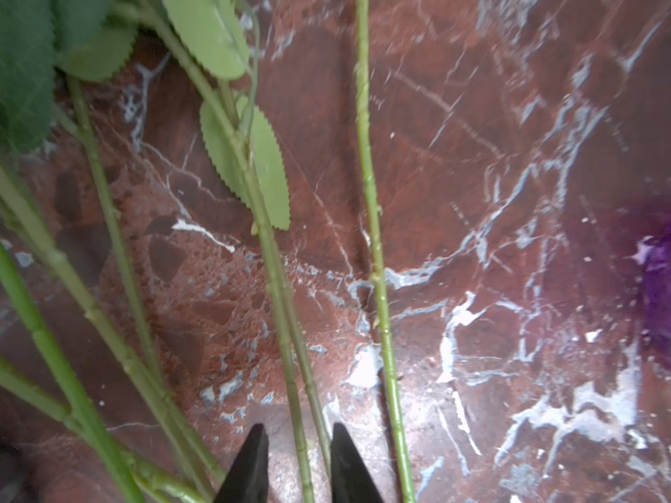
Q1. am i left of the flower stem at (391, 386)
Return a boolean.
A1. True

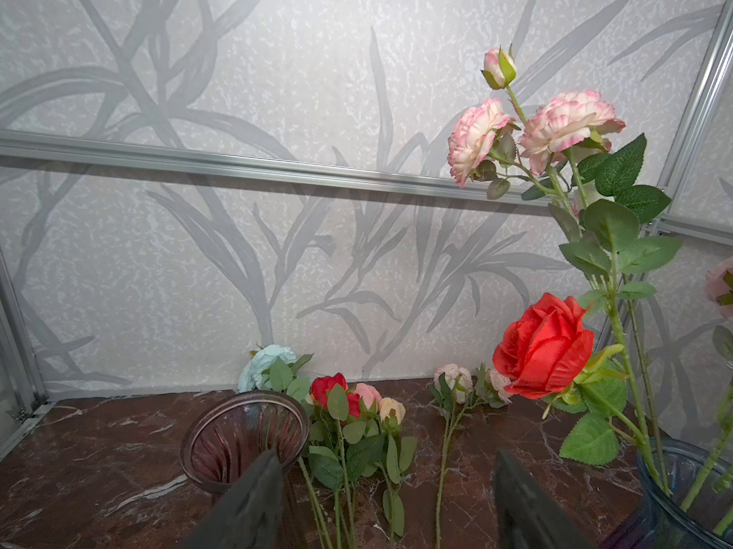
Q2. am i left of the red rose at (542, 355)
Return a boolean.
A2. True

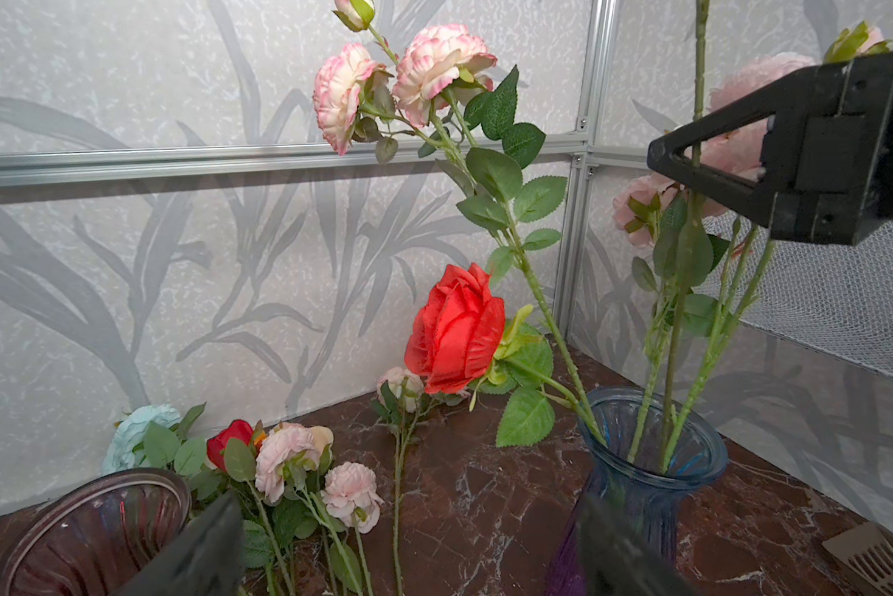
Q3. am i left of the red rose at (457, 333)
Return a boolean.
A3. True

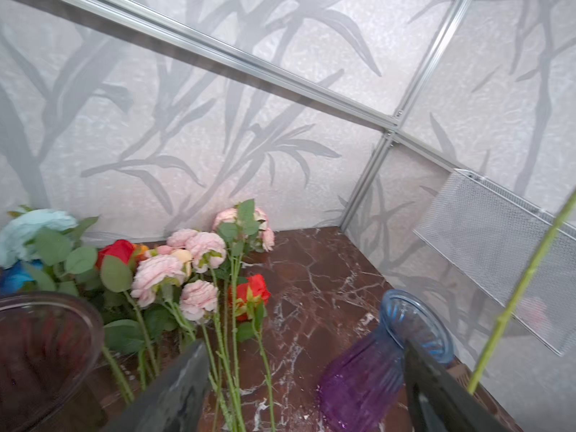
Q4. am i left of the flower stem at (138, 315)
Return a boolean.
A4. False

